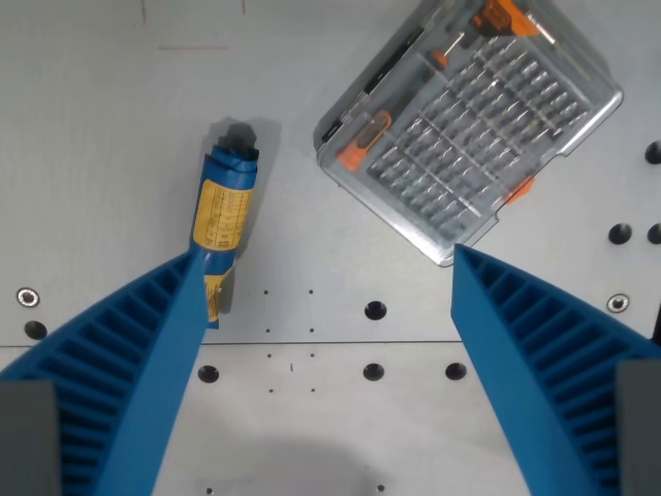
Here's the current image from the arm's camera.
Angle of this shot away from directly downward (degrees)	26°
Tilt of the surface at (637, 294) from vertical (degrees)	90°
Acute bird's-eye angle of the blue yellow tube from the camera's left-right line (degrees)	75°
